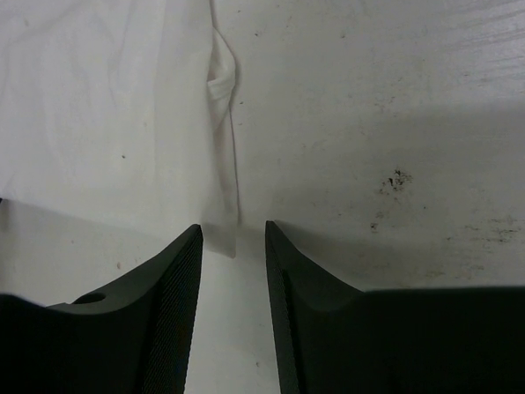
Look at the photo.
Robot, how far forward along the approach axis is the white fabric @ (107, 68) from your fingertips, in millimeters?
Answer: About 109 mm along the axis.
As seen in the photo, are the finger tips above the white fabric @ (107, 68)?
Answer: No.
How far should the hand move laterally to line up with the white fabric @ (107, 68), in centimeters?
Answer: Should be 7.8 cm left.
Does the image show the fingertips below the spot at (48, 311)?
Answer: No.
